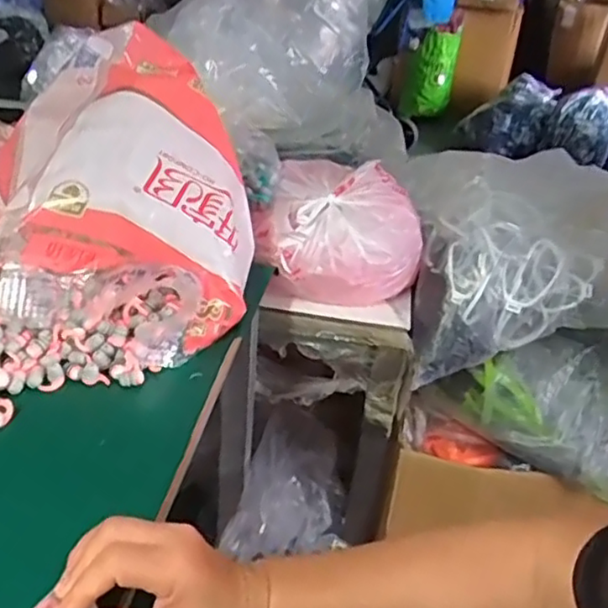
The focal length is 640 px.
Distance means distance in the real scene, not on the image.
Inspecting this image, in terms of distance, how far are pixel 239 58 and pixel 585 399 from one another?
0.72 m

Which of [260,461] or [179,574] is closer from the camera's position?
[179,574]

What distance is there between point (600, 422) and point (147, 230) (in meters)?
0.65

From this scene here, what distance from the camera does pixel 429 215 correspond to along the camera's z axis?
35.92 inches

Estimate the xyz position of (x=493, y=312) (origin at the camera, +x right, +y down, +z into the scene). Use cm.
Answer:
(24.2, 1.1, 82.3)

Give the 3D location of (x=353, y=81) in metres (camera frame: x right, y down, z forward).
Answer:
(0.082, -0.363, 1.052)

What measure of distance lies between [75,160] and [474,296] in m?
0.49

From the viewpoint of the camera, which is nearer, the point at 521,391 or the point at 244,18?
the point at 521,391

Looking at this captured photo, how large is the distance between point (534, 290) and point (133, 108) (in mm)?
558

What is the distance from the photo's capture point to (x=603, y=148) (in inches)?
96.26

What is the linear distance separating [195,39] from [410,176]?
41.5cm

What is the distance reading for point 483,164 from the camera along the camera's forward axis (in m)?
0.97

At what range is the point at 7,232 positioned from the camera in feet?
2.01

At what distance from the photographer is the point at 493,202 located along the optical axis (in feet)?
2.85

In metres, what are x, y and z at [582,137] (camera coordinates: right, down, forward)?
(1.049, -0.628, 2.422)

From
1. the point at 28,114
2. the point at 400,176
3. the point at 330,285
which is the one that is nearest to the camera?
the point at 28,114

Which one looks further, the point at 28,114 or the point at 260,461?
the point at 260,461

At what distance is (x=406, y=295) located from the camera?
0.85m

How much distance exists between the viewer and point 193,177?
632mm

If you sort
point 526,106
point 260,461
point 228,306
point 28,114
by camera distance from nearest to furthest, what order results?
1. point 228,306
2. point 28,114
3. point 260,461
4. point 526,106

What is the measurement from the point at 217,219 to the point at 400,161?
53.1 centimetres

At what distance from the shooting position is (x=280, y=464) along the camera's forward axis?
0.98 m

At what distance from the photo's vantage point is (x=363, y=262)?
0.77 metres
